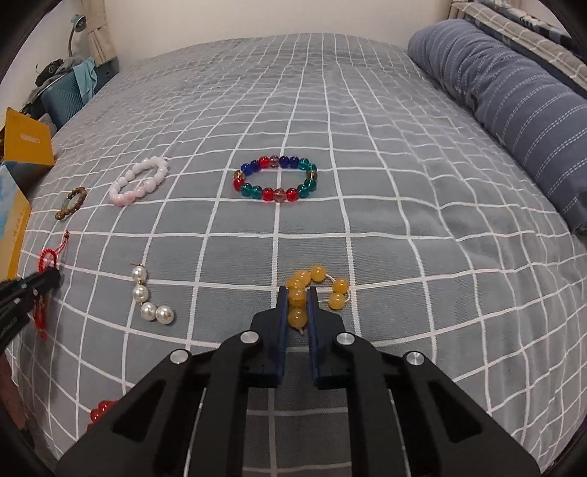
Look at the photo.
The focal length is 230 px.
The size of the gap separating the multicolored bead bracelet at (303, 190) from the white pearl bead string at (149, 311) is 9.4 centimetres.
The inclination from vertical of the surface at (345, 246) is 90°.
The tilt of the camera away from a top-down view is 34°.
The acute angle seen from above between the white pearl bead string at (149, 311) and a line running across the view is 42°.
